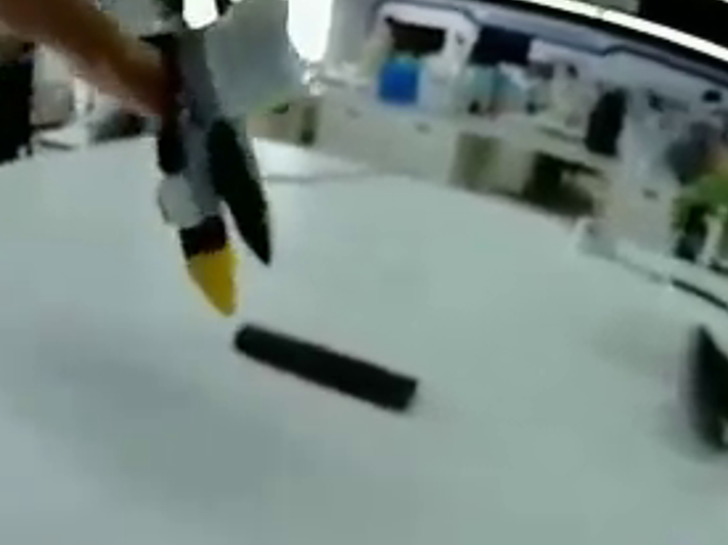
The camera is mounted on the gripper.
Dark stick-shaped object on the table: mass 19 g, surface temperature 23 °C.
Question: Point (356, 339) is how far from the camera? Give it in centimetres. Roughly is fine. Say it as you would aloud.
Answer: forty-nine centimetres

Question: How far away does the spot seen at (321, 366) sit from the point where this was shot? Give it in centimetres. Roughly is fine. Say it as you would aloud.
Answer: forty-two centimetres

Question: What distance is point (634, 530) from the camera at? Give it in centimetres. Roughly is fine. Say it as you would aloud.
Answer: thirty centimetres

Question: Estimate, in the real 3D scene, the distance from the spot seen at (321, 366) to point (634, 530). Give it in centimetres. Roughly is fine. Say it as you would aloud.
Answer: twenty-six centimetres

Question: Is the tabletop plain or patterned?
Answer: Plain, with no pattern

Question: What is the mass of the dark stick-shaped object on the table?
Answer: Its mass is 19 g.

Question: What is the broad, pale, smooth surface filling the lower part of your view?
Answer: A white tabletop

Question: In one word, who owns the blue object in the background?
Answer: Unknown; the photo can't show who owns it.

